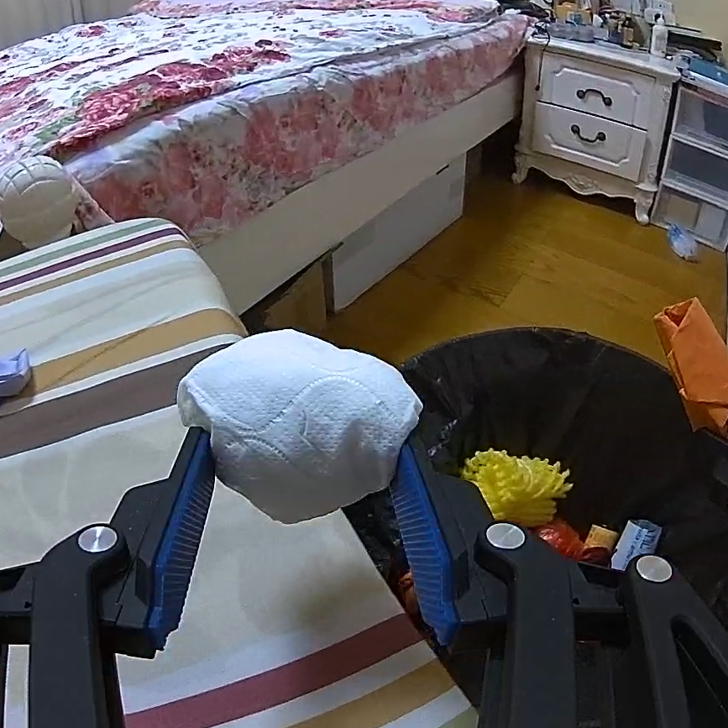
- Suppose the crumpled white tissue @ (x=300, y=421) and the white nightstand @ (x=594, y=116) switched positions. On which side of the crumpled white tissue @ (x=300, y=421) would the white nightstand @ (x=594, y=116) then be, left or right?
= left
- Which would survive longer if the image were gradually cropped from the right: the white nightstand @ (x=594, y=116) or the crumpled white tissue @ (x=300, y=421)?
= the crumpled white tissue
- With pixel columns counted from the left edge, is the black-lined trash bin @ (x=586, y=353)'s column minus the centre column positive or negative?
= positive
